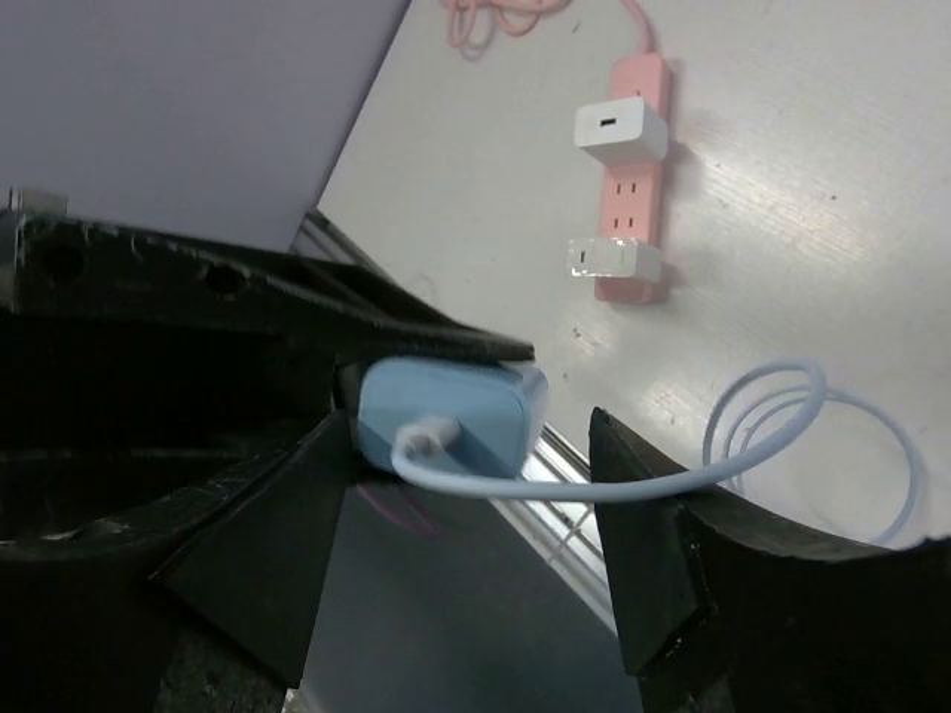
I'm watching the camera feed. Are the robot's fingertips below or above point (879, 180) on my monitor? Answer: below
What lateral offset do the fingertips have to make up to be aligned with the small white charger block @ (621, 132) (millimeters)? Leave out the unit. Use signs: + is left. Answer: -100
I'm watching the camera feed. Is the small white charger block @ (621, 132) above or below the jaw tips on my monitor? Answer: above
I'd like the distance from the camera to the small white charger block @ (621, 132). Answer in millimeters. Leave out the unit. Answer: 421
